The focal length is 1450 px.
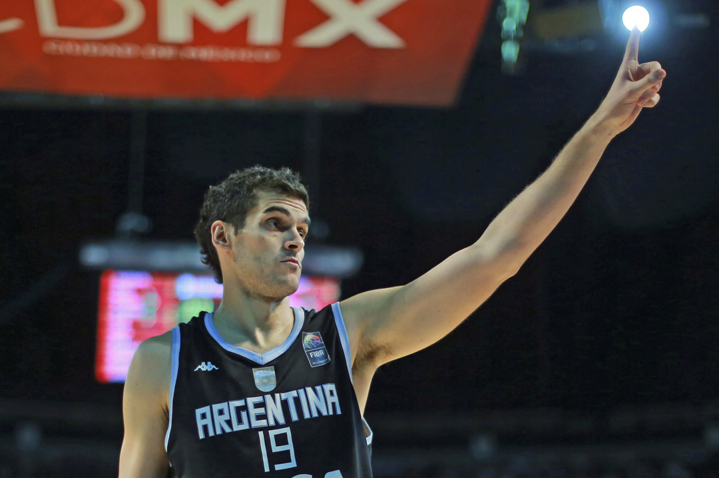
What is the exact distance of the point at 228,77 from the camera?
861cm

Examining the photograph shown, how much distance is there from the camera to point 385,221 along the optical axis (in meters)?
19.3

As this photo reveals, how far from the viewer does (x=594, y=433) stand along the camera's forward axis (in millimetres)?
19312

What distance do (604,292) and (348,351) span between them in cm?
1354

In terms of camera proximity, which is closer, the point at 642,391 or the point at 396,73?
the point at 396,73

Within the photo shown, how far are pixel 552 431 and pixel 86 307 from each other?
649 centimetres

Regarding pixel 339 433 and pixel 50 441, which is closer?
pixel 339 433

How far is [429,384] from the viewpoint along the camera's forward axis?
19328mm

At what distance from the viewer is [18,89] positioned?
8500 mm

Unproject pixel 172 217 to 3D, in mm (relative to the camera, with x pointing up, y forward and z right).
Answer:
(287, 18875, -2445)

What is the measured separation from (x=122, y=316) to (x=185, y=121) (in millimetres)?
5246

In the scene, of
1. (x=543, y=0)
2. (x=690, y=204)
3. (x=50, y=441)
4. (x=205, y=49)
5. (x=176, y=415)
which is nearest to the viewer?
(x=176, y=415)

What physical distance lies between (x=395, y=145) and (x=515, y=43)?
952cm

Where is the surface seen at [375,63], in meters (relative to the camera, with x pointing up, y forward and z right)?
(1.02, 8.42, 0.09)

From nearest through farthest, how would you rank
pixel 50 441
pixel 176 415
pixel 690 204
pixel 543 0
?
1. pixel 176 415
2. pixel 543 0
3. pixel 690 204
4. pixel 50 441

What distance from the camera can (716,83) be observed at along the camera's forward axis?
11000 millimetres

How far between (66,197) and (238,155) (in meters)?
2.28

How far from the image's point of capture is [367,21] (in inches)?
314

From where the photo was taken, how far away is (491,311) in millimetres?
19203

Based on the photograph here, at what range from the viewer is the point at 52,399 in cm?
1877

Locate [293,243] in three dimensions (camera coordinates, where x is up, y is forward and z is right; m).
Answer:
(-0.01, 4.60, -0.21)

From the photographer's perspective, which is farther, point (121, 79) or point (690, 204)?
point (690, 204)

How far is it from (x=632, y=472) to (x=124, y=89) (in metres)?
11.7
